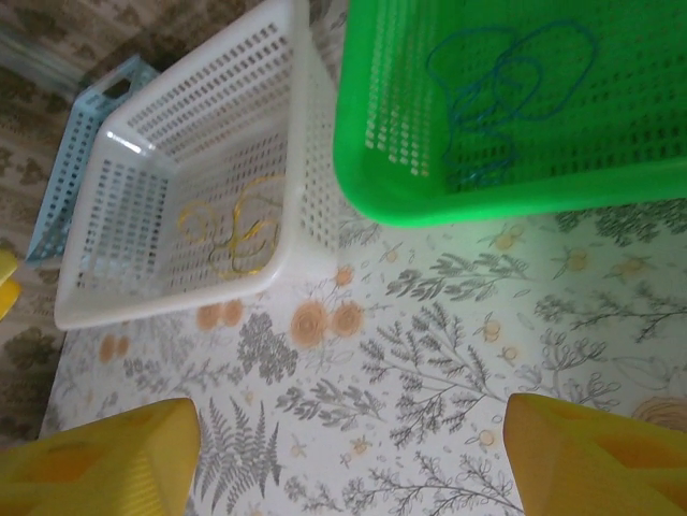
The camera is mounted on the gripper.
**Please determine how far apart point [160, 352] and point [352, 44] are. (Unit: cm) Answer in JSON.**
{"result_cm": 39.8}

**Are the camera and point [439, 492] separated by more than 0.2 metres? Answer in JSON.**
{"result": true}

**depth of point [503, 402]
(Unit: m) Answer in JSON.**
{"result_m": 0.262}

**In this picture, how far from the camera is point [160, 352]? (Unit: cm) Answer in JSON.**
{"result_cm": 49.3}

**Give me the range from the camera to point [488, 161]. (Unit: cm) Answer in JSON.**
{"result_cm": 30.8}

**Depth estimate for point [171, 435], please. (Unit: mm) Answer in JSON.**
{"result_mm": 80}

